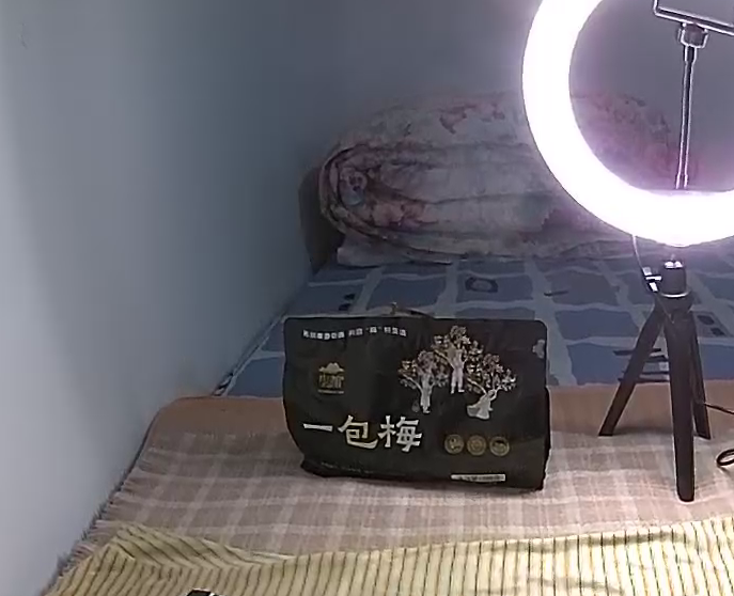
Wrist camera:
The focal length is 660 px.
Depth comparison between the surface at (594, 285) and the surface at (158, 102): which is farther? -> The surface at (594, 285)
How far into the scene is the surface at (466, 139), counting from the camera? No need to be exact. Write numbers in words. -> One thousand two hundred forty-one millimetres
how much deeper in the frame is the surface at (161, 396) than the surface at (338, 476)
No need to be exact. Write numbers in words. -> One hundred forty-five millimetres
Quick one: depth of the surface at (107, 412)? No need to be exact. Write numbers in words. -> Six hundred twenty-eight millimetres
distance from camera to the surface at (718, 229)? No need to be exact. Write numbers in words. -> Four hundred eighty-seven millimetres
